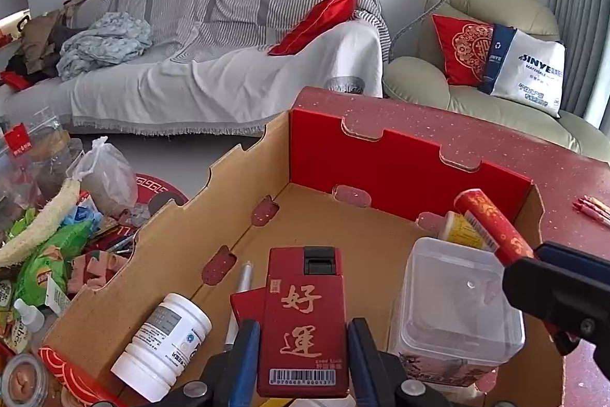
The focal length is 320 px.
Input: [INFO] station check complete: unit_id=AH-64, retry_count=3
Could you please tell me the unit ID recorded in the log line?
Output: The unit ID recorded in the log line is AH-64.
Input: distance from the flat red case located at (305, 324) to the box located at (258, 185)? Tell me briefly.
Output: Straight line: 7.6 inches.
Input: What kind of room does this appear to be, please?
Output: It appears to be a living room.
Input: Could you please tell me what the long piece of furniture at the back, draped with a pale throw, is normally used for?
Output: Sitting or lounging on
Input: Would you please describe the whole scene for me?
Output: An open cardboard box holds a few items, including a white bottle, a clear plastic container and a red case with gold Chinese characters. Dark gripper parts reach in from the bottom and right edges, and a pile of assorted items and packaging sits to the left. Behind the box are a covered sofa and a pale green armchair with cushions.
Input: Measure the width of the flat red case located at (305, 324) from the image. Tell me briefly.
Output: Looks like 1.3 inches.
